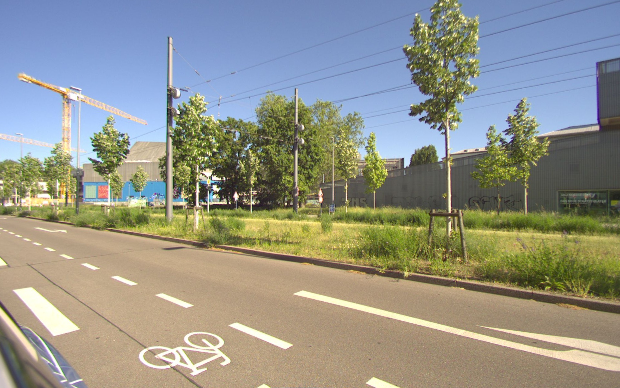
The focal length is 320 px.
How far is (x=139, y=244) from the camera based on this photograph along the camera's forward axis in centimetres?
1085

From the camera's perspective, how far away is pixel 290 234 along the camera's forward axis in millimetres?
12033

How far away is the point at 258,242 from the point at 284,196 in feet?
121

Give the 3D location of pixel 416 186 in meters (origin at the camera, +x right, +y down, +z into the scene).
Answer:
(13.56, -0.74, 39.19)

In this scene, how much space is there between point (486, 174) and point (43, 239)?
102ft

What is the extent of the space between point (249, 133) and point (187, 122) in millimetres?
35905

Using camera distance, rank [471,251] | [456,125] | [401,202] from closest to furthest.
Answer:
[471,251] < [456,125] < [401,202]

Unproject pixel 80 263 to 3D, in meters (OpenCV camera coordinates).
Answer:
(-5.47, 1.65, 7.83)

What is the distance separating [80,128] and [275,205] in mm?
28685

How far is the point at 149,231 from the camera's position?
13.5m

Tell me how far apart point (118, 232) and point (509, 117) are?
18872 millimetres

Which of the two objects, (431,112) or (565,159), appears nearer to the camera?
(431,112)

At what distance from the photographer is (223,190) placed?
205 feet

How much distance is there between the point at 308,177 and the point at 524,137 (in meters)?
34.0

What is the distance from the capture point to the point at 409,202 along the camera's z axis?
3976 centimetres

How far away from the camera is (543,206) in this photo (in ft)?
99.6

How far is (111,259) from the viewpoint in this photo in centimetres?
829

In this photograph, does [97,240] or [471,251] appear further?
[97,240]

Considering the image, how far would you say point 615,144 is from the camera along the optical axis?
27.0m

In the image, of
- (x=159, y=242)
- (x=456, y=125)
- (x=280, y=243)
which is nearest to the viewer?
(x=456, y=125)

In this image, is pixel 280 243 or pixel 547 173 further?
pixel 547 173

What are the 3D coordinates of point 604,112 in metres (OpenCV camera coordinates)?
(25.57, -6.72, 27.53)

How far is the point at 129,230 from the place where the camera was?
14.3 m
